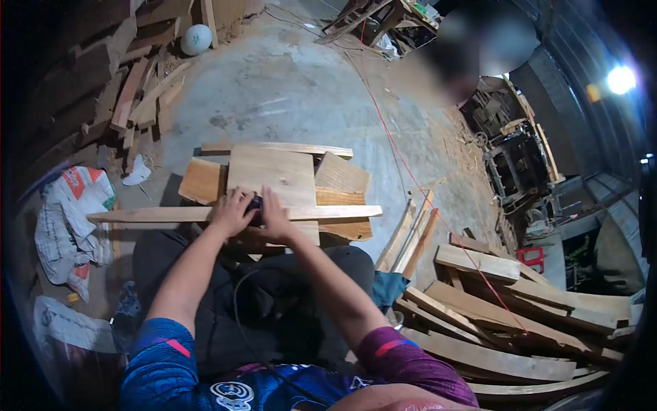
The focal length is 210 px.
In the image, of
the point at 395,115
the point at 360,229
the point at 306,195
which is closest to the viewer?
the point at 306,195

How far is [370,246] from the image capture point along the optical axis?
0.919m

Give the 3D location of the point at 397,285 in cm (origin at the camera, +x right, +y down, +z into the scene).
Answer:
(26.5, 32.5, 82.6)

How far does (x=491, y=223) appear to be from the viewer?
5.913ft

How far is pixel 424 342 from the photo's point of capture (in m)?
0.714

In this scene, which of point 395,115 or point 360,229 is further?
point 395,115

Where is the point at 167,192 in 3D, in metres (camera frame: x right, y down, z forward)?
(-0.580, -0.058, 0.566)

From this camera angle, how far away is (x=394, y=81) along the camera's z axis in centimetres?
154.3

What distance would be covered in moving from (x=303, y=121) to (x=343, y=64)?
2.355 feet

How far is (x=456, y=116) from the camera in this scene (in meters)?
2.054

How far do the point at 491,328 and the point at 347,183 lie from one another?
985 millimetres

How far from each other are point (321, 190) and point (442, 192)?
1044 mm

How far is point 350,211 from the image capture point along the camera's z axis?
0.720 metres

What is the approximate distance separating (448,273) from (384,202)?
24.55 inches

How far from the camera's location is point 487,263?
90.9cm

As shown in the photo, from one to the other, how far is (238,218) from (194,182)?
20.2cm

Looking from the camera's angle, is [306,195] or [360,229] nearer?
[306,195]

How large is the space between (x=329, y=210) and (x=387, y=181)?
20.64 inches

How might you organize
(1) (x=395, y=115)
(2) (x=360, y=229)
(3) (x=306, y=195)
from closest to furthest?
(3) (x=306, y=195) → (2) (x=360, y=229) → (1) (x=395, y=115)

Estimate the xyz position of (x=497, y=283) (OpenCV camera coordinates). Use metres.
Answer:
(0.864, 0.394, 0.820)

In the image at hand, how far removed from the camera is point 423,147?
1386 millimetres

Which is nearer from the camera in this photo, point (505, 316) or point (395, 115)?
point (505, 316)

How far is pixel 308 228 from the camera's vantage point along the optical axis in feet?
2.132
